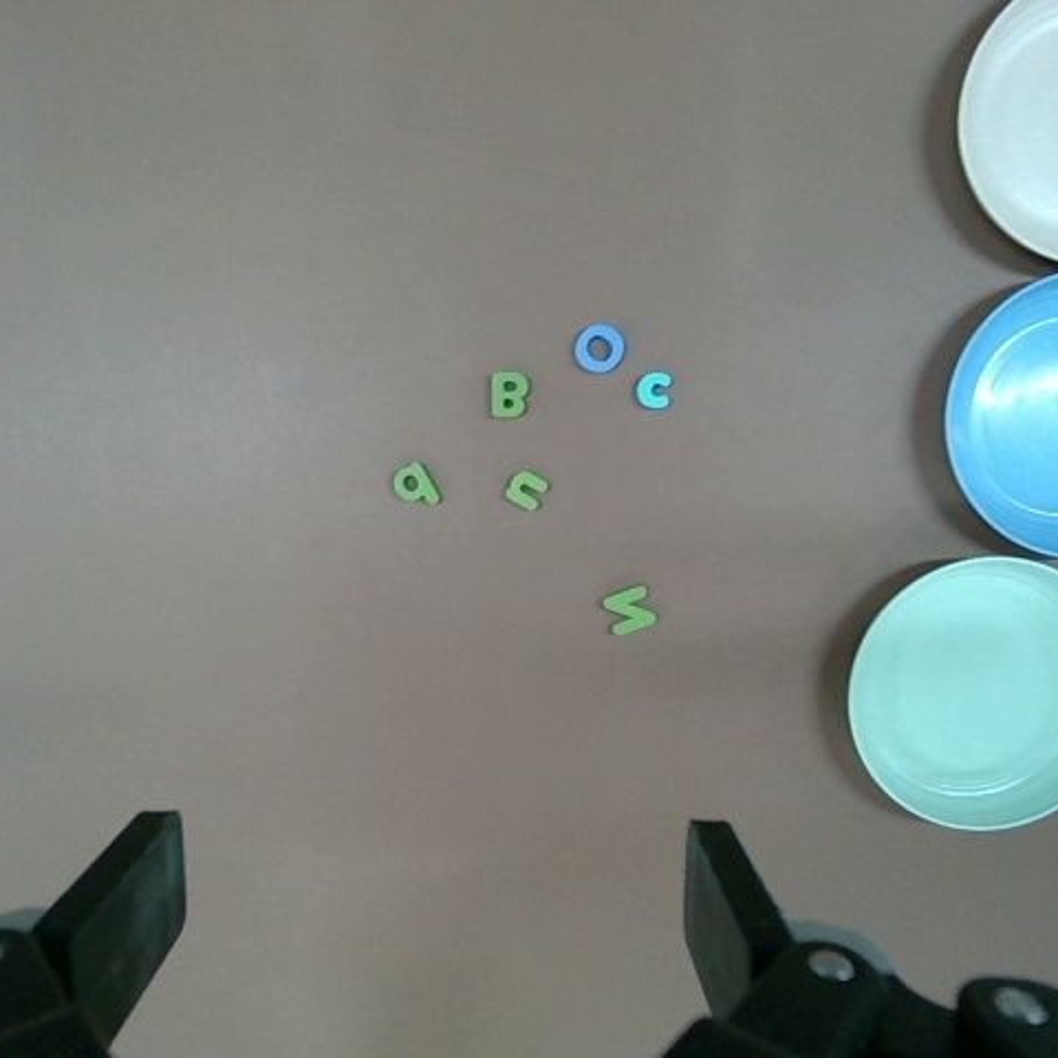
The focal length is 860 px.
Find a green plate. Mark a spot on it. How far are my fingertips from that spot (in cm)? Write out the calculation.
Where the fingertips would meet: pixel (435, 861), depth ~ 16.4 cm
Green plate: pixel (990, 677), depth ~ 61.7 cm
Ahead = object depth - fingertip depth = 61.7 - 16.4 = 45.3 cm
Right of the fingertips ~ 37.5 cm
Down from the fingertips ~ 3.9 cm
Total distance = sqrt(ahead**2 + right**2 + down**2) = sqrt(45.3**2 + 37.5**2 + 3.9**2) = 58.9 cm
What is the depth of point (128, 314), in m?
0.606
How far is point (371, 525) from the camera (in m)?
0.618
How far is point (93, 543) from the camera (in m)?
0.622
